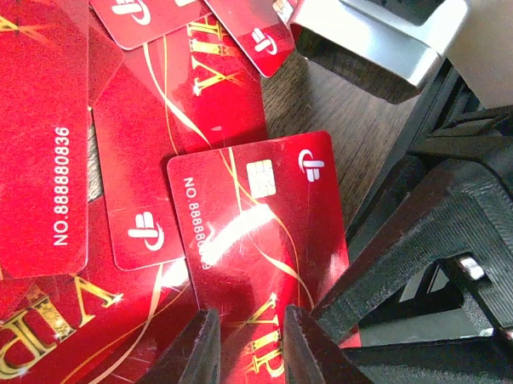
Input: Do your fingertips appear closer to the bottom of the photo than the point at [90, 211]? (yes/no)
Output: Yes.
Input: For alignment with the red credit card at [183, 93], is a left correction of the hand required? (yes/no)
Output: Yes
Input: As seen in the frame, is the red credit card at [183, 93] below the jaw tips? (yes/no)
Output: No.
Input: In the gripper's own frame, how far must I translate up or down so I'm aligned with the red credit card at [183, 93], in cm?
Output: Go 6.1 cm up.
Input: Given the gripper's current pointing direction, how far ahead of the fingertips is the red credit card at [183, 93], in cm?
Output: 2.9 cm along the approach axis.
